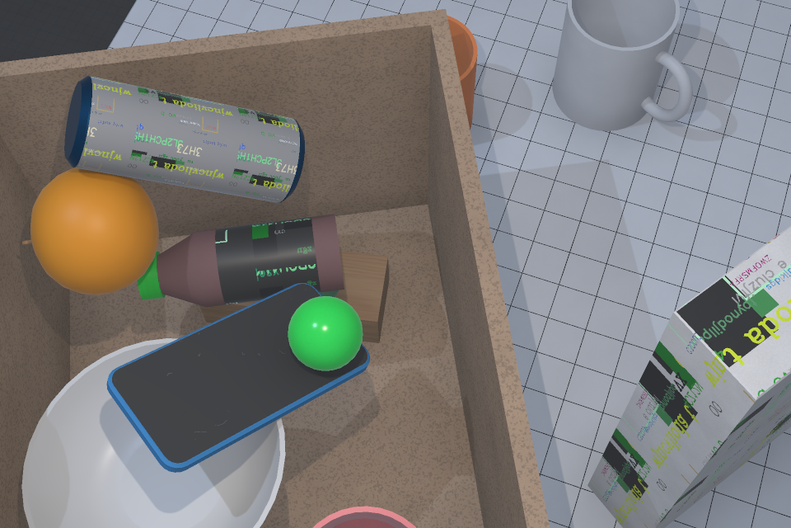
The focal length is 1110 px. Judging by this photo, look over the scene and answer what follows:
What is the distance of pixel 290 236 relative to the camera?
0.694 metres

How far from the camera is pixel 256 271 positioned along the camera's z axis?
2.264 ft

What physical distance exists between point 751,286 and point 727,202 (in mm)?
370

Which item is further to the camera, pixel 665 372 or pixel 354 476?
pixel 354 476

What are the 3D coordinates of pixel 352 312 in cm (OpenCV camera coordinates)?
(-2.5, 2.7, 63.0)

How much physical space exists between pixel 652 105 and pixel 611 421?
257 mm

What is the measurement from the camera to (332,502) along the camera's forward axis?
30.00 inches

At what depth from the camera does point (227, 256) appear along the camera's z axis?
689 millimetres

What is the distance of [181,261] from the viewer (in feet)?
2.271

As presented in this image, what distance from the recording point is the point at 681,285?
83.6 centimetres

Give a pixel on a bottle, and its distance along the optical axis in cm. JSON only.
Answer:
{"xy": [247, 262], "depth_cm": 68.9}

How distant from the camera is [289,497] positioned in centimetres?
76.4

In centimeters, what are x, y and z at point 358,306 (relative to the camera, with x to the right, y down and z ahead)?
(-2.6, 3.0, 78.6)

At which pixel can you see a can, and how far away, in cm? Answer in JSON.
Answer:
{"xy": [182, 141], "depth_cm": 63.8}

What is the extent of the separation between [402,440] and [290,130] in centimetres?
24.2

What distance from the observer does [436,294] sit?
2.730 feet

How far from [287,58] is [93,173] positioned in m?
0.137

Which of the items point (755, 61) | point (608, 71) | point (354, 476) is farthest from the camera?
point (755, 61)
